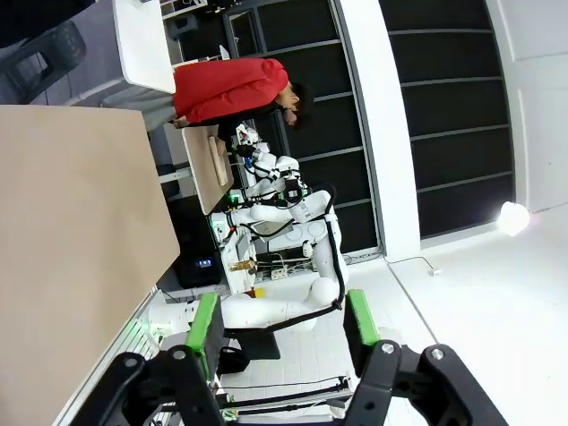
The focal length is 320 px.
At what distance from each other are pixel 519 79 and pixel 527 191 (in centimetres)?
188.7

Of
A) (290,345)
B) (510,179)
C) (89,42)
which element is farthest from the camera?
(510,179)

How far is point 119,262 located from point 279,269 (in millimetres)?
3911

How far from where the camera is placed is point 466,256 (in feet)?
13.687

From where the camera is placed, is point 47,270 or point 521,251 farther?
point 521,251

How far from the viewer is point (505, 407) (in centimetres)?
184.4

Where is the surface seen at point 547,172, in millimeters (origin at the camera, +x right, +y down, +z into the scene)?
(4032, -647, 3775)

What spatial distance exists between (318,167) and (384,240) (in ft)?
4.944

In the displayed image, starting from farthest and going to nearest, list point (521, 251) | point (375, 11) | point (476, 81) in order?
point (476, 81)
point (375, 11)
point (521, 251)

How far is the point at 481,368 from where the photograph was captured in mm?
2346

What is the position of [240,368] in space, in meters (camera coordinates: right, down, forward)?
(-0.481, 1.717, 3.300)

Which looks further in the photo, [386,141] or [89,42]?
[386,141]

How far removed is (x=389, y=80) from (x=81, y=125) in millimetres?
4400

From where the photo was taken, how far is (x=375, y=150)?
4.482 m

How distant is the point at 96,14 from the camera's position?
7.205 ft

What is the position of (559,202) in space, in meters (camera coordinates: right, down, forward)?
(4.136, -0.180, 3.620)

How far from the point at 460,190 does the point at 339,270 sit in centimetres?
431.2

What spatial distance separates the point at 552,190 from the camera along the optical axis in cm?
375.5

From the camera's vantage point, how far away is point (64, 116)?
66.4 centimetres

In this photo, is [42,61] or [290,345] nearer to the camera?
[42,61]

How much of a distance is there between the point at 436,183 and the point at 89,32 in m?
4.910

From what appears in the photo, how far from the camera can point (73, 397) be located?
0.611m

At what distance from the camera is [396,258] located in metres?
4.880
